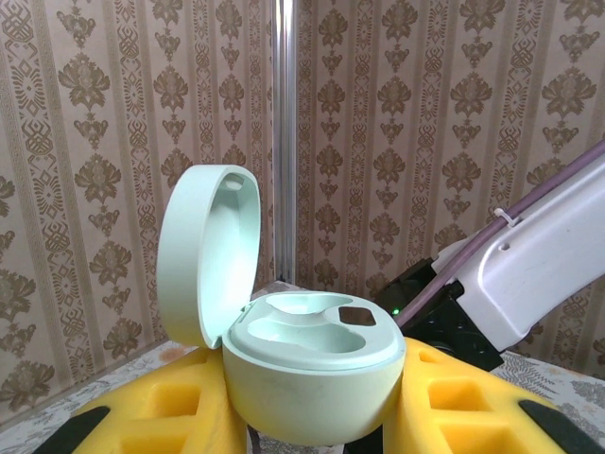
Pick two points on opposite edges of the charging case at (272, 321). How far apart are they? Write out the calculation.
Real size ~ 5.6 cm
Edge pixels: (165, 212), (376, 428)
Size in pixels = sqrt((376 - 165)**2 + (428 - 212)**2) = 302 px
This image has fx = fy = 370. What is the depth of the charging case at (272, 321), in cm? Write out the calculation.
Distance = focal length * real size / size in pixels = 370 * 5.6 / 302 = 6.9 cm
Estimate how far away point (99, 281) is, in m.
0.575
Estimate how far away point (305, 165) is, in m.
0.866
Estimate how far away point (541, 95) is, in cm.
58.2
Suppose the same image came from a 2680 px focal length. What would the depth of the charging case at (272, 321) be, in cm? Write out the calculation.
Distance = focal length * real size / size in pixels = 2680 * 5.6 / 302 = 49.7 cm
